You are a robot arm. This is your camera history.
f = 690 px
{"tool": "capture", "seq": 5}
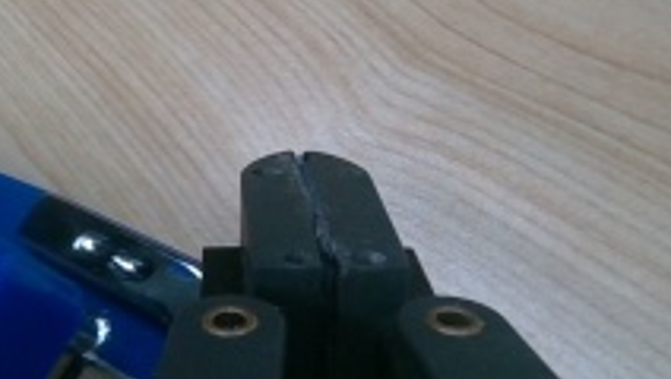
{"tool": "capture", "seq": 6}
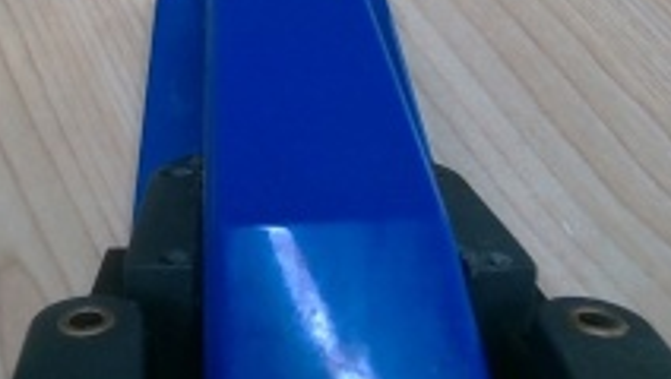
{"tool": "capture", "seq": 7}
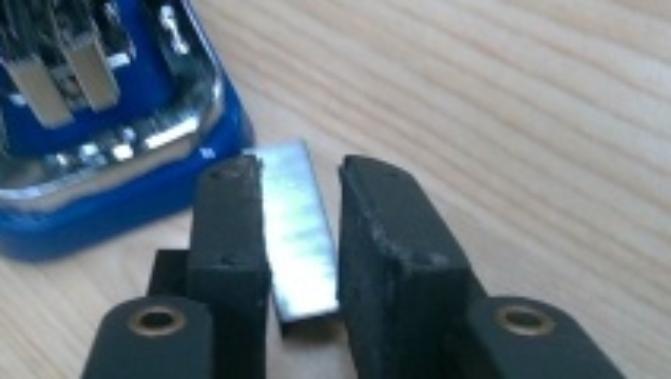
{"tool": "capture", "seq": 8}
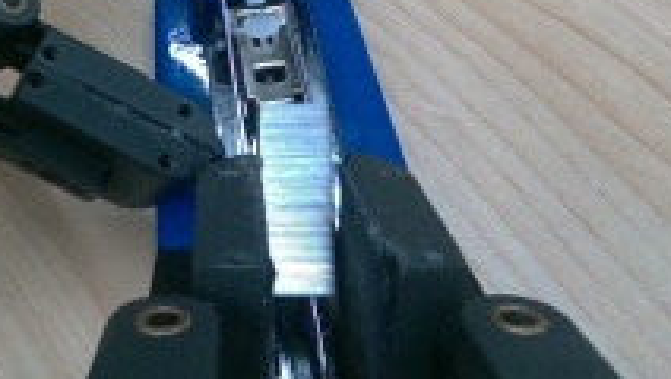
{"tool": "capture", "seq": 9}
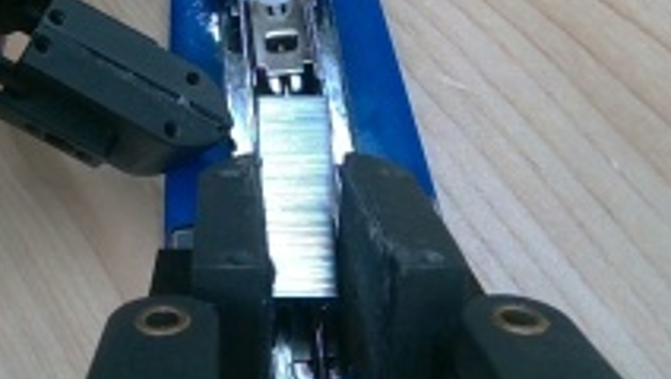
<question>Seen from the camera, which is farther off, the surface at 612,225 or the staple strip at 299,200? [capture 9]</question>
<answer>Of the surface at 612,225 and the staple strip at 299,200, the one sitting further away is the surface at 612,225.</answer>
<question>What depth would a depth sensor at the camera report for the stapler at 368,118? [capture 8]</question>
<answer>From the lens, the stapler at 368,118 is about 16 centimeters away.</answer>
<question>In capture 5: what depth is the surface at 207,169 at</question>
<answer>The z-distance from the camera to the surface at 207,169 is 13 centimeters.</answer>
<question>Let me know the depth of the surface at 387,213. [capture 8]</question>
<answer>Relative to the camera, the surface at 387,213 sits at a depth of 8 centimeters.</answer>
